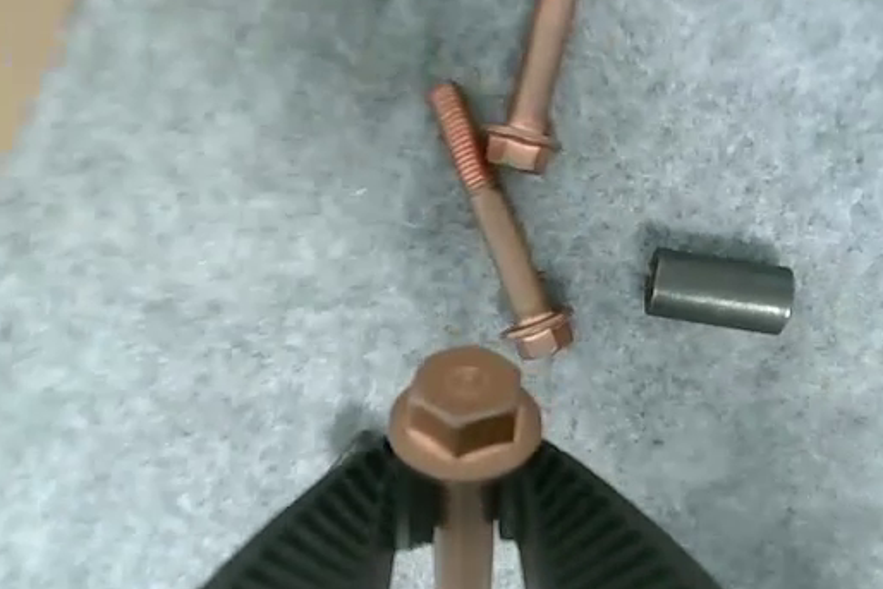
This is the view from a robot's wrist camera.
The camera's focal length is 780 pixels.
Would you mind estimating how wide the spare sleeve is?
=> Somewhere near 1.6 cm.
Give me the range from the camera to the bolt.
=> 11.0 cm or so.
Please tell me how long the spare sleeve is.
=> About 3.3 cm.
